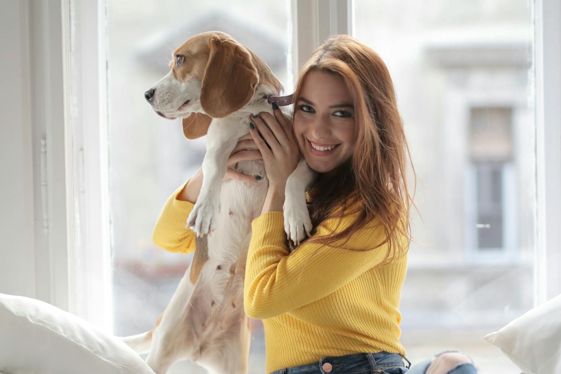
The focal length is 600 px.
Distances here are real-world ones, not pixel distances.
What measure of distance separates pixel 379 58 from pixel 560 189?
789 mm

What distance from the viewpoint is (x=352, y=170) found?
136 centimetres

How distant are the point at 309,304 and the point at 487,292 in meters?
0.78

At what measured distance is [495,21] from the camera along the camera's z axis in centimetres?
180

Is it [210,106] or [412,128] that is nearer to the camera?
[210,106]

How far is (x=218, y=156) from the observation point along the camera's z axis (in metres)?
1.45

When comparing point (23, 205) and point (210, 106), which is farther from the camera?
point (23, 205)

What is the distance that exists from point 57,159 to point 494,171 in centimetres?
128

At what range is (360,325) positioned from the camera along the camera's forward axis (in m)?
1.24

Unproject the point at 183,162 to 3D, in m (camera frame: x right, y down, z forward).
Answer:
(-0.28, -0.07, 1.80)

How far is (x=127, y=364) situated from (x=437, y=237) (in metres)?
0.96

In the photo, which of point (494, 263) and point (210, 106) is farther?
point (494, 263)

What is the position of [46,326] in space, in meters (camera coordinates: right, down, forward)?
(-0.52, 0.31, 1.35)

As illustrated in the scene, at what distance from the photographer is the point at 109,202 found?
1.82 m

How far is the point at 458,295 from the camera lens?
5.86 feet

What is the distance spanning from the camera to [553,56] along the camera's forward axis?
70.1 inches

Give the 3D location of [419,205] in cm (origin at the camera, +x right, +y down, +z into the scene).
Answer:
(42, 5, 181)

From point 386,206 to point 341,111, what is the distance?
9.4 inches

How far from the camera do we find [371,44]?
1.81 meters

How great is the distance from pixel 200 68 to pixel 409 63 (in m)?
0.67

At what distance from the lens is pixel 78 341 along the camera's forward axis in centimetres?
135
